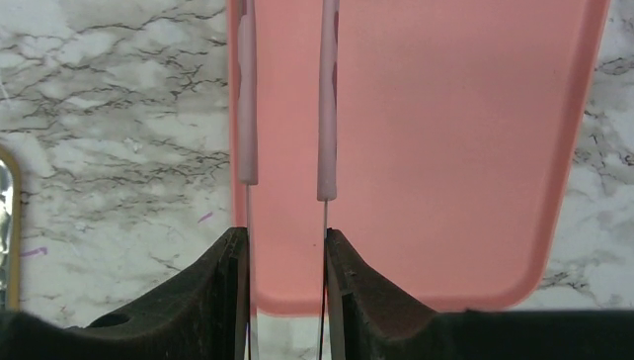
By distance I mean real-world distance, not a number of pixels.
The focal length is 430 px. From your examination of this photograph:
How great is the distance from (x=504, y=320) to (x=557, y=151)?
296 millimetres

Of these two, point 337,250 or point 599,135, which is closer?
point 337,250

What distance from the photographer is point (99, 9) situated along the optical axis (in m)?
0.239

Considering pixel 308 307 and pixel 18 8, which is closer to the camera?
pixel 18 8

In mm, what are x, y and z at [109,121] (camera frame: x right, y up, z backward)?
(-128, 36, -259)

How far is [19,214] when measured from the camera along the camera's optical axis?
270 millimetres

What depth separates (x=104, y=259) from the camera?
0.289 metres

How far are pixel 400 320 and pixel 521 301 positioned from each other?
29.0 cm

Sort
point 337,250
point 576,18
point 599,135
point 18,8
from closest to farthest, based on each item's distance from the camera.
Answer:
point 337,250, point 18,8, point 576,18, point 599,135

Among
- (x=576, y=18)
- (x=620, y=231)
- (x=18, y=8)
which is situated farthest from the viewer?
(x=620, y=231)

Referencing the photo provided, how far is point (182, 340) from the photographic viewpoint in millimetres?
63

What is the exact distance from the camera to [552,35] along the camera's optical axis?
0.874ft

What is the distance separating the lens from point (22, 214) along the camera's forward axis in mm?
272

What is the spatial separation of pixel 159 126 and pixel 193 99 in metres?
0.027

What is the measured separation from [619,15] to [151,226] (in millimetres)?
329

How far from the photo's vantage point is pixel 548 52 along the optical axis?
270 millimetres

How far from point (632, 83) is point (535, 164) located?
80mm

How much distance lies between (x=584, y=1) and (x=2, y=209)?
0.385m

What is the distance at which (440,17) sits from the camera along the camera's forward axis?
0.843 feet

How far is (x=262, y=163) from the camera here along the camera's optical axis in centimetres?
27.4

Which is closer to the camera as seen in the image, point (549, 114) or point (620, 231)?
point (549, 114)

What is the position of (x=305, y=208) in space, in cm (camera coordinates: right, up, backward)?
(-0.8, -1.9, -28.8)

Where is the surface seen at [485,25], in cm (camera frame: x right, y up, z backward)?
(10.1, 9.3, -26.1)
